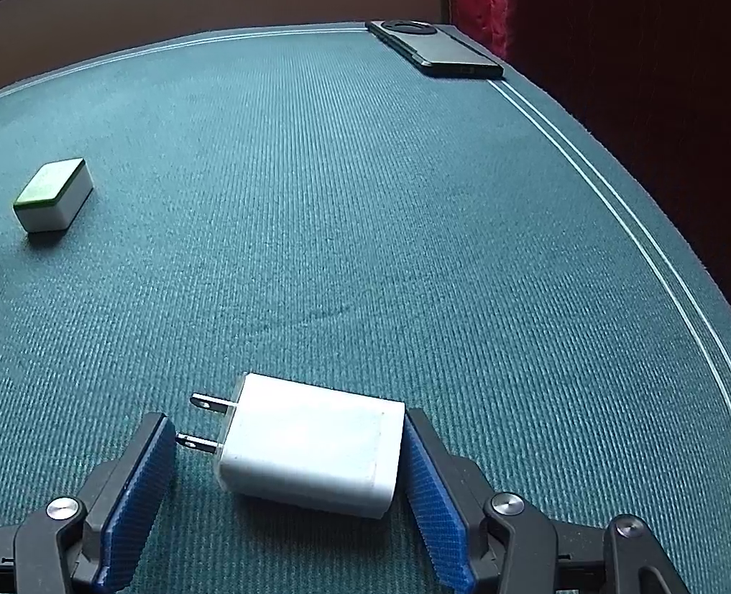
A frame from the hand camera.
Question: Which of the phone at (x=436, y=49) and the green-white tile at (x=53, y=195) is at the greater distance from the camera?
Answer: phone

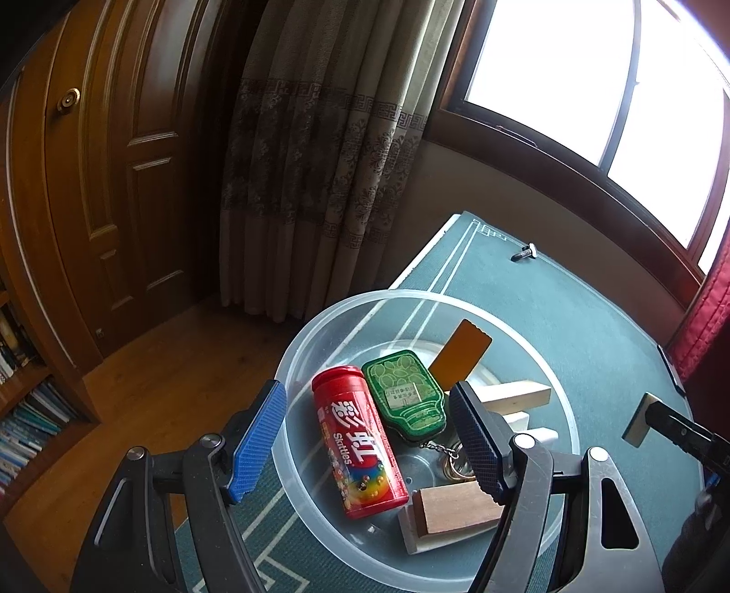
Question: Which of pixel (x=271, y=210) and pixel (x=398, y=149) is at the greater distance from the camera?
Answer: pixel (x=271, y=210)

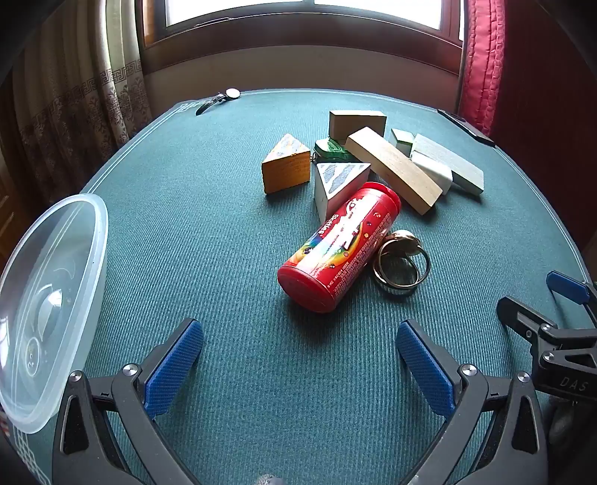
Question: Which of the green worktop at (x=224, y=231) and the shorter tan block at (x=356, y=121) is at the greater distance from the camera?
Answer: shorter tan block

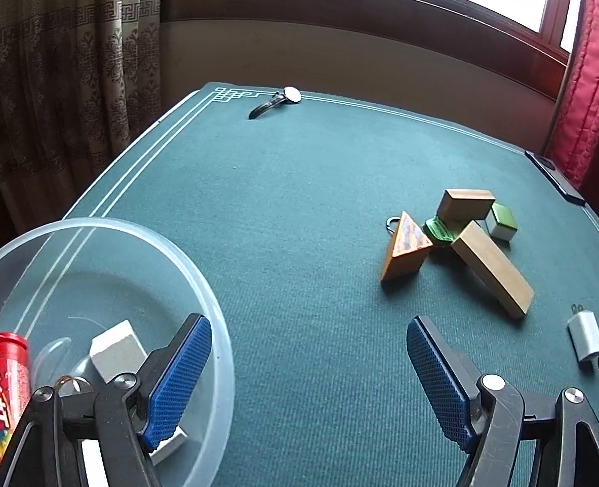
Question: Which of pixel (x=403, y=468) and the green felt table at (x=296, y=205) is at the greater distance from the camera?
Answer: green felt table at (x=296, y=205)

